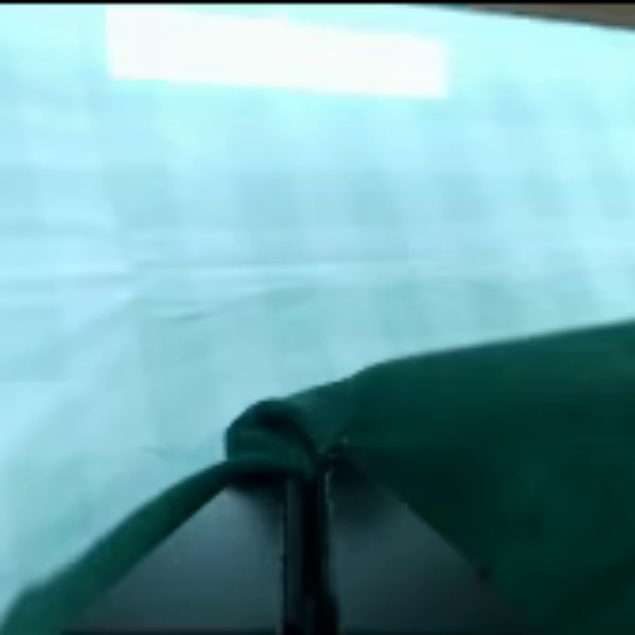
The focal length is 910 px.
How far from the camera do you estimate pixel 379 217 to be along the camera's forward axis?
1.911 feet

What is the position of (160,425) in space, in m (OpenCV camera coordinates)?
(-0.080, 0.055, 0.465)

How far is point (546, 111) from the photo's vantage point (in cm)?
69.4

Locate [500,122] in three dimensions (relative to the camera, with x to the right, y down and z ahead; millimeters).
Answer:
(134, -142, 665)

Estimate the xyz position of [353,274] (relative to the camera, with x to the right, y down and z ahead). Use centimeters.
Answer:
(2.2, -2.7, 55.7)

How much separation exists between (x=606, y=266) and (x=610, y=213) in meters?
0.048

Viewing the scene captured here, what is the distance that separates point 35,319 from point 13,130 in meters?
0.105

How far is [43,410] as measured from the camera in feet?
1.436

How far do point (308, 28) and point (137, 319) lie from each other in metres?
0.246

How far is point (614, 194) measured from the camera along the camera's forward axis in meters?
0.702

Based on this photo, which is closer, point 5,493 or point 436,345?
point 5,493

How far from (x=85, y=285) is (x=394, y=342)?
19.1cm

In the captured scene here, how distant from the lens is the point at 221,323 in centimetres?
50.2

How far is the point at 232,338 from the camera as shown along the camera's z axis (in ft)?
1.650

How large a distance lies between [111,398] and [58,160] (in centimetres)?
13.3

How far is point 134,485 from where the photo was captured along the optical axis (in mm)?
447

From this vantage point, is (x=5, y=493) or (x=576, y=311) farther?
(x=576, y=311)

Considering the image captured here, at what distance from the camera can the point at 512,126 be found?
0.670 m

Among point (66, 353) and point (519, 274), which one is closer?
point (66, 353)

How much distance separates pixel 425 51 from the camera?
2.134 feet
